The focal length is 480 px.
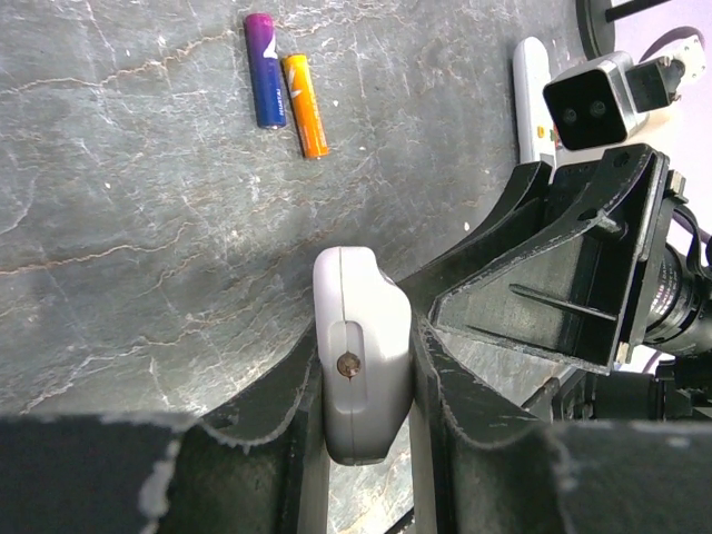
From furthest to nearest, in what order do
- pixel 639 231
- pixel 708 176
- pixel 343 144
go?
pixel 708 176, pixel 343 144, pixel 639 231

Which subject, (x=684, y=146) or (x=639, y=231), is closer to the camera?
(x=639, y=231)

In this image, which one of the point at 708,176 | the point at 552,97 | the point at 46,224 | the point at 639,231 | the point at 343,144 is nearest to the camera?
the point at 46,224

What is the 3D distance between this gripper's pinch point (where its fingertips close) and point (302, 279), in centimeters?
6.9

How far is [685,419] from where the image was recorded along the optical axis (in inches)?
16.53

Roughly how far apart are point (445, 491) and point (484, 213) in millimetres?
300

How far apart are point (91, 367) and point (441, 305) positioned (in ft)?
0.383

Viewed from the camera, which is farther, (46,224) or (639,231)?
(639,231)

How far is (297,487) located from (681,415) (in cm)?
47.7

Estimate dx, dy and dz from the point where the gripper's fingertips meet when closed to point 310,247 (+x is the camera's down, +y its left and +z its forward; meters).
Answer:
(-0.028, 0.025, 0.066)

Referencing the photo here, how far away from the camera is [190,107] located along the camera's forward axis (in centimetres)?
17.4

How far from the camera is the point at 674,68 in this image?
0.739 feet

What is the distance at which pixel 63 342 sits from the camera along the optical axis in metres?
0.141

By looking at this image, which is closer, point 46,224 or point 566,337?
point 46,224

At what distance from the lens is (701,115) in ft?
2.113

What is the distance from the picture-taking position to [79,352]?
0.144m

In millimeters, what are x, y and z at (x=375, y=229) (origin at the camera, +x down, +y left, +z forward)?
(-19, -10, 250)

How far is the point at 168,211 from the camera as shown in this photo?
0.545ft

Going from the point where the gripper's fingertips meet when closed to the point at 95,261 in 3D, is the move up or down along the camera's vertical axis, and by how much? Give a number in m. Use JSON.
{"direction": "up", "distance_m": 0.021}

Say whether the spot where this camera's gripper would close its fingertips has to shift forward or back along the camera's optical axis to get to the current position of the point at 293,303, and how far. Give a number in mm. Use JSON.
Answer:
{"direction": "forward", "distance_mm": 57}

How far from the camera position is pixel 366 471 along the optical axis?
0.238m

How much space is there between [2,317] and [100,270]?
0.027 metres

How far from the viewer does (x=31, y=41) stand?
0.452 feet

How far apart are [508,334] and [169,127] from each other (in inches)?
5.87

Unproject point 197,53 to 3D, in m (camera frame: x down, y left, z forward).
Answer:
(-0.078, 0.058, 0.177)

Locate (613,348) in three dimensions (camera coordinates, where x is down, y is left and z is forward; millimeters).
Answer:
(34, -106, 191)

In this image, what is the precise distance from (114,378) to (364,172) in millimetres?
148
